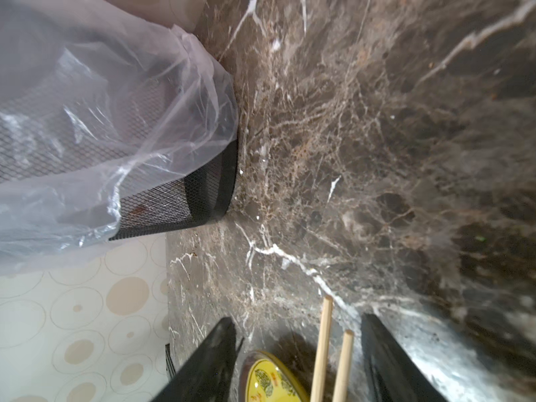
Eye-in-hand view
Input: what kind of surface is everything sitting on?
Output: dark brown marble-look surface with pale veins
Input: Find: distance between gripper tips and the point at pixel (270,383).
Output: 5.2 inches
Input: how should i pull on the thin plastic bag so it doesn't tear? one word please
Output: gently
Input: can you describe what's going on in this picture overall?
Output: a black mesh bin lined with a see-through plastic bag stands on a dark, veined surface, next to a pale wall with a circle pattern. two dark gripper fingers are at the edge of the view, with a pair of thin light wooden sticks and a rounded yellow and black object between them.
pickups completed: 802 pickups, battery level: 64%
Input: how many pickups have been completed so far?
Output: 802 pickups
